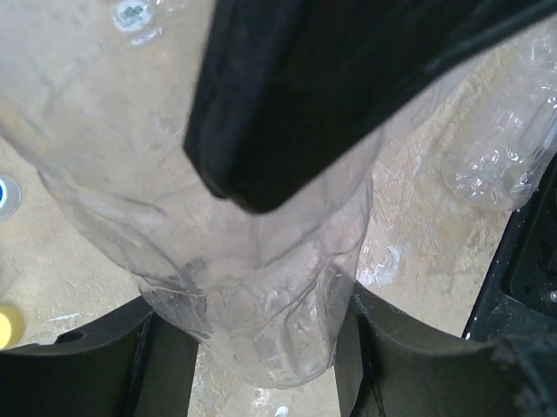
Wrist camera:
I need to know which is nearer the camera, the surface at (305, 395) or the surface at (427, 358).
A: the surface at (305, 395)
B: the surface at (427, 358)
B
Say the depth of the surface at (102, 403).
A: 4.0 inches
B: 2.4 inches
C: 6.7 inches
B
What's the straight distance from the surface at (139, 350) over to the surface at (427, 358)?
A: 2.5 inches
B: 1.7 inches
A
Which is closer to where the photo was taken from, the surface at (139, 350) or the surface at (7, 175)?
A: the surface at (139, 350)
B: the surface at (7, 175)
A
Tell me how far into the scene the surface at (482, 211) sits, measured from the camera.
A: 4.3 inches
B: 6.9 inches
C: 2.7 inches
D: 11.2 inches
D
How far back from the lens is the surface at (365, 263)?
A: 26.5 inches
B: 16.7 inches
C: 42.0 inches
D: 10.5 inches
D
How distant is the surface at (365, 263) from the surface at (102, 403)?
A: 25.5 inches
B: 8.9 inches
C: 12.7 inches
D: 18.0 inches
B
